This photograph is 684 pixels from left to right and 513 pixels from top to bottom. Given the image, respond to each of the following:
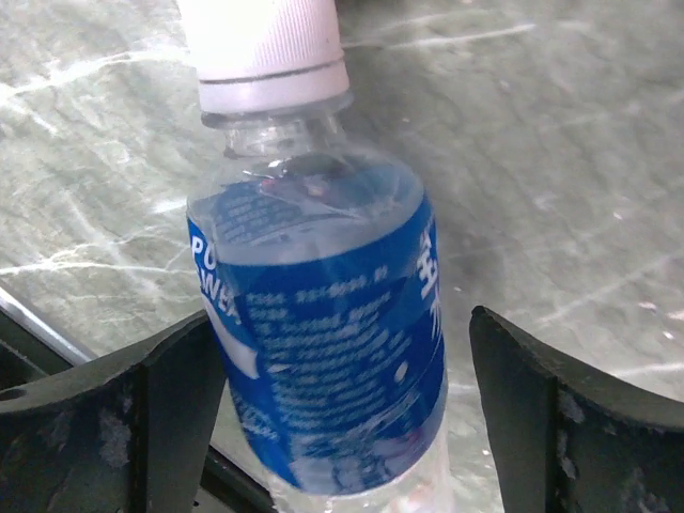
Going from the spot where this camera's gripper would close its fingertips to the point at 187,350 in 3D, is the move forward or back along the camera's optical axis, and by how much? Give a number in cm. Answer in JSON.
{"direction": "back", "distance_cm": 3.7}

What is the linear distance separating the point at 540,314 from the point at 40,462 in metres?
0.145

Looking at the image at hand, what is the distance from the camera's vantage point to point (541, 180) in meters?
0.130

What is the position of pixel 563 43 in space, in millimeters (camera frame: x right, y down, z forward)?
(55, -53, 110)

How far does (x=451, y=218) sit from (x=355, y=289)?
5.9 centimetres

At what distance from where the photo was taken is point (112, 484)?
8.0cm

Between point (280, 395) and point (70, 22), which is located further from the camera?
point (70, 22)

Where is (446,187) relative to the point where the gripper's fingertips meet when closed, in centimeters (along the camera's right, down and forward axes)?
(2.8, -3.9, -1.3)

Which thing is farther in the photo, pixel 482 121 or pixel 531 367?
pixel 482 121

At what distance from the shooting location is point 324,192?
3.77 inches

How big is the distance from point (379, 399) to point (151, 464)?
0.049m

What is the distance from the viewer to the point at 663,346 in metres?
0.157

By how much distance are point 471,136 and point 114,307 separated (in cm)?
14.7

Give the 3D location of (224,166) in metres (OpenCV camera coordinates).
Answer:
(-0.035, -0.027, 0.143)

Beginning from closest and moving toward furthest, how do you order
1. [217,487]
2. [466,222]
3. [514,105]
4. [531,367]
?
[531,367], [514,105], [466,222], [217,487]

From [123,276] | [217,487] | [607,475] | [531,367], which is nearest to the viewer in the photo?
[607,475]

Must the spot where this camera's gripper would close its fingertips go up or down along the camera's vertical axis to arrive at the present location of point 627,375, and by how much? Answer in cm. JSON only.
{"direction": "down", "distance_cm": 2.7}

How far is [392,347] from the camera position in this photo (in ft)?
0.330

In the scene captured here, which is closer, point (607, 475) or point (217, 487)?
point (607, 475)

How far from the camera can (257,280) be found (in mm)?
91

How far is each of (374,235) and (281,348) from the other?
0.031m

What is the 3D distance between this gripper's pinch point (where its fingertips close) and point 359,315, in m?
0.054

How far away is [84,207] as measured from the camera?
16.0cm

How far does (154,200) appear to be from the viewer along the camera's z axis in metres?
0.154

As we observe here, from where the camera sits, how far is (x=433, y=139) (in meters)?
0.129

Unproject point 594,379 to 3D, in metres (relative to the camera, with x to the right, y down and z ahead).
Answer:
(0.048, 0.023, 0.084)
